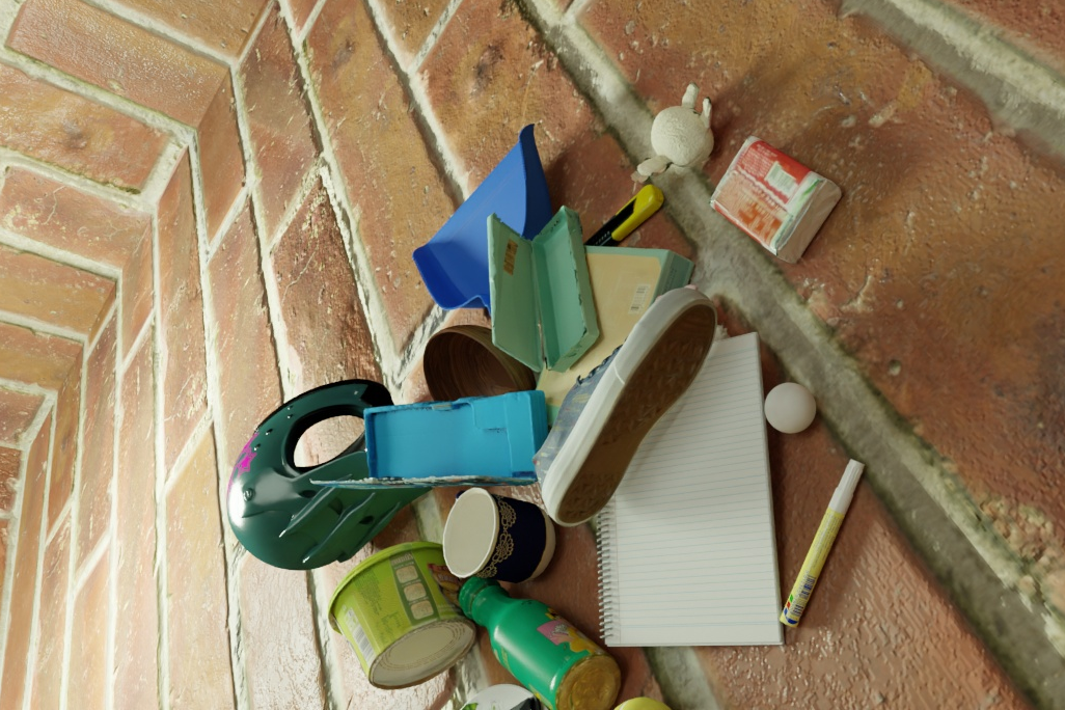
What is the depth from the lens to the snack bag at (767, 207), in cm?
84.3
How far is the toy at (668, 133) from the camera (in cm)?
95.7
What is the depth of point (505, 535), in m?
0.91
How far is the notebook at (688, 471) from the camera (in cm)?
80.5
